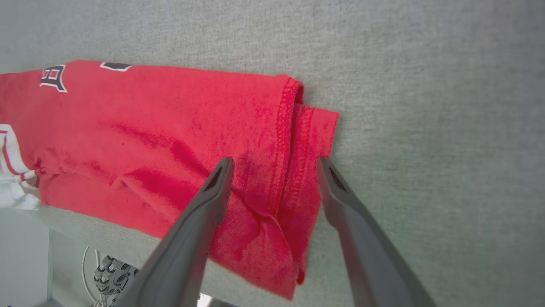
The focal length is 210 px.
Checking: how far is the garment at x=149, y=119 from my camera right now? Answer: approx. 14.8 centimetres
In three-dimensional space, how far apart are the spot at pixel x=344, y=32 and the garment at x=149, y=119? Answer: approx. 13.8 centimetres
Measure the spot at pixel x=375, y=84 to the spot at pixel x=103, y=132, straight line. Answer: approx. 20.1 centimetres
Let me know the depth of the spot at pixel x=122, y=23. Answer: approx. 17.1 centimetres
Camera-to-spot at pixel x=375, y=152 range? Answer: approx. 10.6 centimetres
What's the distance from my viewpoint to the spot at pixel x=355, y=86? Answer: approx. 10.8 centimetres
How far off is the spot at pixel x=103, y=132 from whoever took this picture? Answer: approx. 16.6 centimetres
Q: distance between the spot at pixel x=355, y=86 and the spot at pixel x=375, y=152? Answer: approx. 3.6 centimetres
